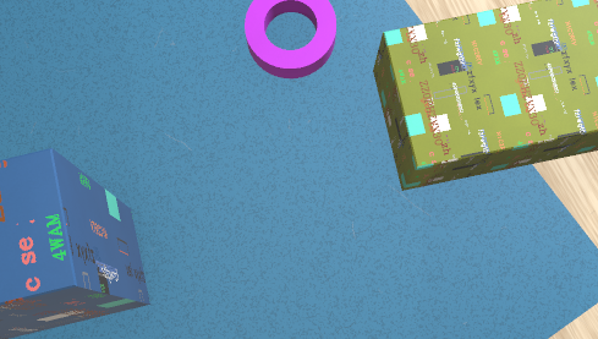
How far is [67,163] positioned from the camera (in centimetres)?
35.7

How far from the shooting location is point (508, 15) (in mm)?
446

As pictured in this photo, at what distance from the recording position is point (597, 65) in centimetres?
44.0

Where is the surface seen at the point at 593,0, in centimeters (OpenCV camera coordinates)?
(15.7, -9.0, 44.8)

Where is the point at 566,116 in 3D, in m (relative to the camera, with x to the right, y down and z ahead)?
(0.138, -0.027, 0.435)

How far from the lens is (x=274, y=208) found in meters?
0.493

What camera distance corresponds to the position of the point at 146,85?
509mm

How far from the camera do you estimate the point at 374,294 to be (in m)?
0.482

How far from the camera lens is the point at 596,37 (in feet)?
1.455

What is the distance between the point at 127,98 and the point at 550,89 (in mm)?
247

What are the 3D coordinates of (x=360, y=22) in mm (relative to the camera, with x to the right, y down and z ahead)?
(38, -91, 516)

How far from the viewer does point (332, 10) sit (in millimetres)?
498

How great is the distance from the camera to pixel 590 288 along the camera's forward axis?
483mm
